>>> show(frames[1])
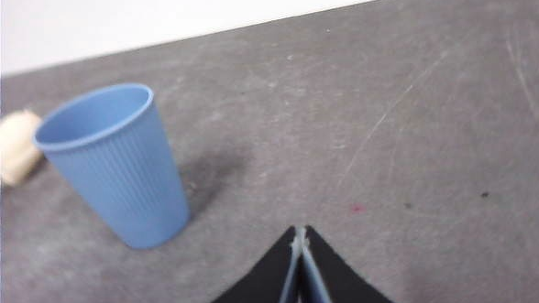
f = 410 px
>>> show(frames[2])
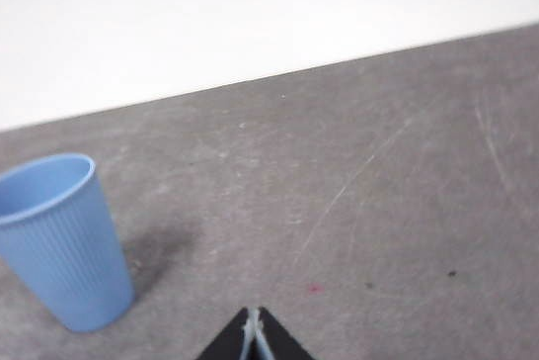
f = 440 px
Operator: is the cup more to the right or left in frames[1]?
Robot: left
